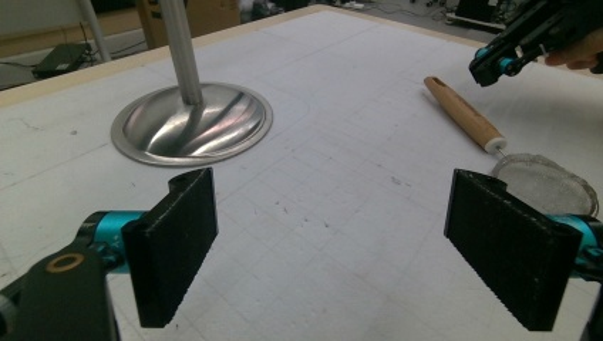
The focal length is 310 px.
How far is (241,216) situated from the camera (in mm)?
214

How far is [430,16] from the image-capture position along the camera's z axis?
2939mm

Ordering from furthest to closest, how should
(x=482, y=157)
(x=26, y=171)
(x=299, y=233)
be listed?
1. (x=482, y=157)
2. (x=26, y=171)
3. (x=299, y=233)

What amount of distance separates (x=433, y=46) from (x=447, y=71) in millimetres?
99

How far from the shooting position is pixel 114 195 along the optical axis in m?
0.224

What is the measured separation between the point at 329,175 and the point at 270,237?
0.075m

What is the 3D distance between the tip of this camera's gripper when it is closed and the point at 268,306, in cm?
9.0

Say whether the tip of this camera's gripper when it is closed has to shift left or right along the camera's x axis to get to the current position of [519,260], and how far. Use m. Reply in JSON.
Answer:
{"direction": "right", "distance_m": 0.042}

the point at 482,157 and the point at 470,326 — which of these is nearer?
the point at 470,326

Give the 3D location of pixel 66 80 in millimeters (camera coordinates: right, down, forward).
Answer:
(-280, -107, 363)

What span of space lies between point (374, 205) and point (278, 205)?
0.071 metres

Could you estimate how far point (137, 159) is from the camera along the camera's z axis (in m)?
0.250

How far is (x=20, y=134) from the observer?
27.5 centimetres

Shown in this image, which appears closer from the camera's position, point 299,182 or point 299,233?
point 299,233

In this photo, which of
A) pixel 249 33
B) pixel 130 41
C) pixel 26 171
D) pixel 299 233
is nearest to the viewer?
pixel 299 233

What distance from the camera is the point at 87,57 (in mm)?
1844

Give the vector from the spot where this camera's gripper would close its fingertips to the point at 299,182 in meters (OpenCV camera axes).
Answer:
(-0.011, 0.002, 0.129)

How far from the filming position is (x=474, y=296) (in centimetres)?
17.7

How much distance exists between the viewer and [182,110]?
292mm

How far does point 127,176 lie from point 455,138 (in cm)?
29.2

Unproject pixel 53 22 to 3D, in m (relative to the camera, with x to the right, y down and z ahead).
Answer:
(-1.216, -0.729, 1.500)

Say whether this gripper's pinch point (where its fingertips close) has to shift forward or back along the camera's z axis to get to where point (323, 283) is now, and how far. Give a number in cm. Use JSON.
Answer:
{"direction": "forward", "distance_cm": 6.5}

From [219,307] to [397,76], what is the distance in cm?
34.9

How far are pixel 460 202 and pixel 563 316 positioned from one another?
140mm

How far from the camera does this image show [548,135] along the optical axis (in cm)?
31.0

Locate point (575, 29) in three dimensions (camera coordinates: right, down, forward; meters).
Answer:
(0.240, -0.125, 0.270)

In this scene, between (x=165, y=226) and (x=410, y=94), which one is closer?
(x=165, y=226)
